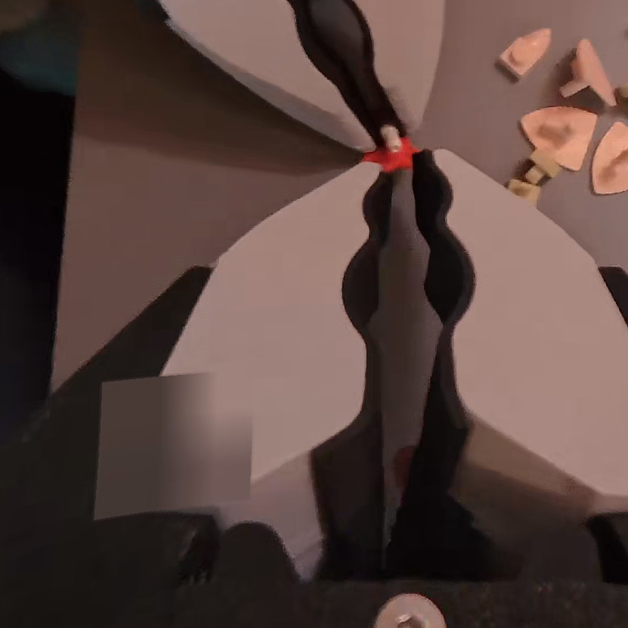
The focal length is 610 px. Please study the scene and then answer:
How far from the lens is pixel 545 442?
6.9cm

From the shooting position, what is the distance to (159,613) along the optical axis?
2.29 inches

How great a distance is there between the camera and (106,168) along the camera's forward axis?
167mm

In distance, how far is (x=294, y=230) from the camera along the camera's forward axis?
0.339ft

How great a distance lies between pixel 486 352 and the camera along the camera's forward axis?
0.259ft

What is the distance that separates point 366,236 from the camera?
0.099 metres

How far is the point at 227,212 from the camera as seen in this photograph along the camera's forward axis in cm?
16.2

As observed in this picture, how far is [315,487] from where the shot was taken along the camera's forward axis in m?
0.073
